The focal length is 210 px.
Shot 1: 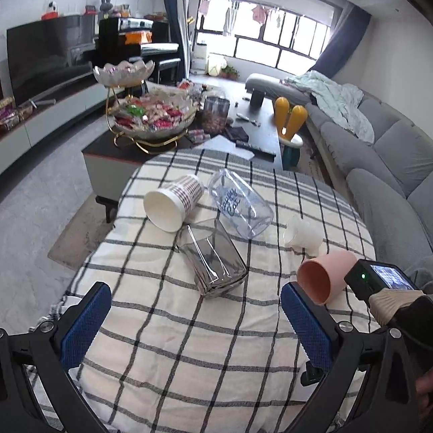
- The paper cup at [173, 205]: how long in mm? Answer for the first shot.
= 100
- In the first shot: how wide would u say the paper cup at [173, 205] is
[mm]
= 61
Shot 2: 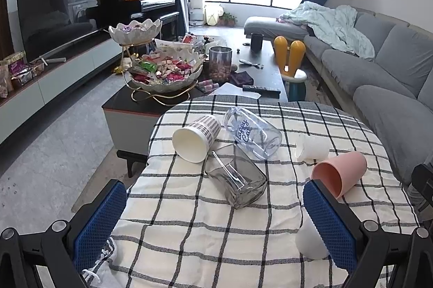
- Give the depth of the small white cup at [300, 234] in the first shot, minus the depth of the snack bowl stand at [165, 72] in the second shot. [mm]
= -437
